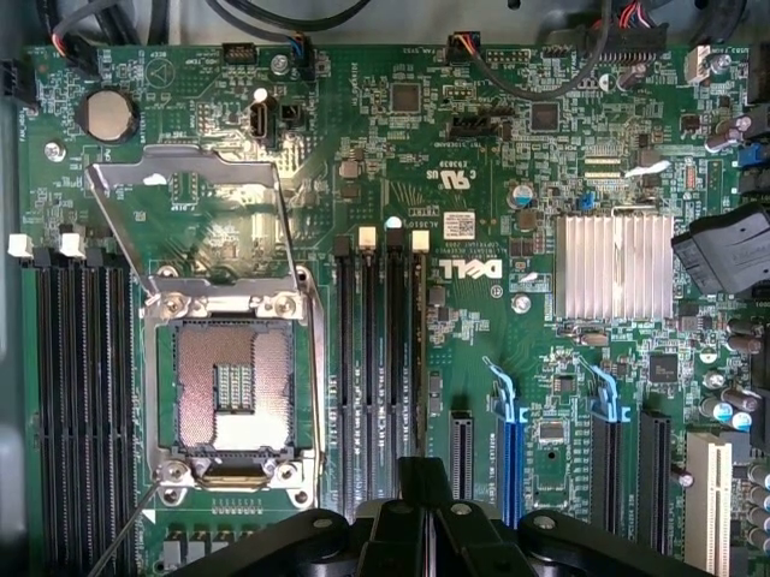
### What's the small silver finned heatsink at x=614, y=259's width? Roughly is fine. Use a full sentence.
From the image, the width of the small silver finned heatsink at x=614, y=259 is estimated at 46 millimeters.

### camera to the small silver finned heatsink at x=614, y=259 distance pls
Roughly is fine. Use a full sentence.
From the viewpoint of this photo, the small silver finned heatsink at x=614, y=259 is 191 millimeters away.

